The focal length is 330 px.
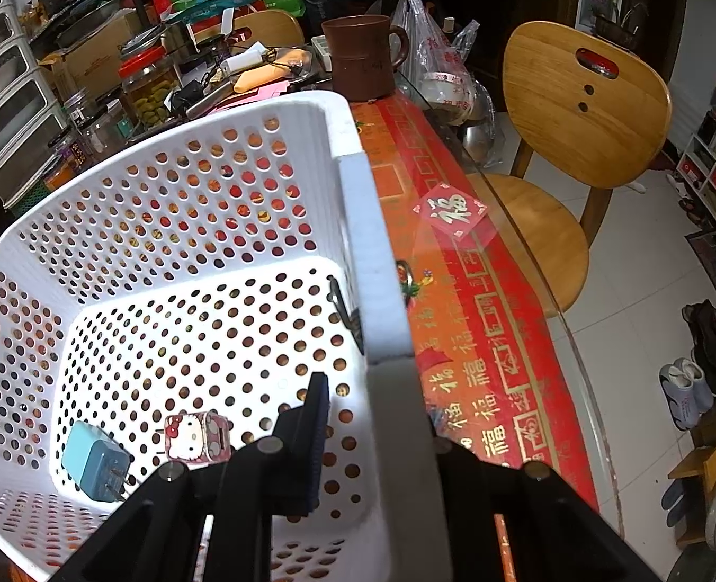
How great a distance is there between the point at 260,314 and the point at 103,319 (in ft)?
0.53

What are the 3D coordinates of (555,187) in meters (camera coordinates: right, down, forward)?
(0.959, -0.504, 1.313)

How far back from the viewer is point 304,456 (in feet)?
0.25

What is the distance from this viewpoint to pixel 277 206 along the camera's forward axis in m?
0.20

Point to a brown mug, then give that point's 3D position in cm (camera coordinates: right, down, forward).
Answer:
[364,56], at (1.0, -29.6, 33.5)

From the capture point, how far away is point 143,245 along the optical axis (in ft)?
0.66

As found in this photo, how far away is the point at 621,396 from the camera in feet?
2.69

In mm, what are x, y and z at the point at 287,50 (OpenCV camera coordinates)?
(-118, -411, 433)

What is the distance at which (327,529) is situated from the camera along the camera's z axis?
0.14 meters

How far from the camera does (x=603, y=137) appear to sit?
19.90 inches

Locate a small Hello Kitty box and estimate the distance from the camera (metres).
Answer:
(197, 435), 0.142 metres

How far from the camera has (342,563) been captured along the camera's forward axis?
93 mm

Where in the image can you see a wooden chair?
(568, 109)

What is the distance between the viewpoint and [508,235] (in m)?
0.24

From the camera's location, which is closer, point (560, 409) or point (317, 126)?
point (317, 126)

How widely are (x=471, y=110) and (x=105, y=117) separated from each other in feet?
2.44

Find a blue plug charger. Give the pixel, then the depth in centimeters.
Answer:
(94, 462), 13.3 centimeters

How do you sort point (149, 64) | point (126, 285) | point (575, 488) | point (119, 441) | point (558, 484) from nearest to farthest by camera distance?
point (558, 484) → point (575, 488) → point (119, 441) → point (126, 285) → point (149, 64)

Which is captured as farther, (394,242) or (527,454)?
(394,242)

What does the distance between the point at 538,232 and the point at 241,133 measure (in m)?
0.75

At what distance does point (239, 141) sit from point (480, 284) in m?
0.18
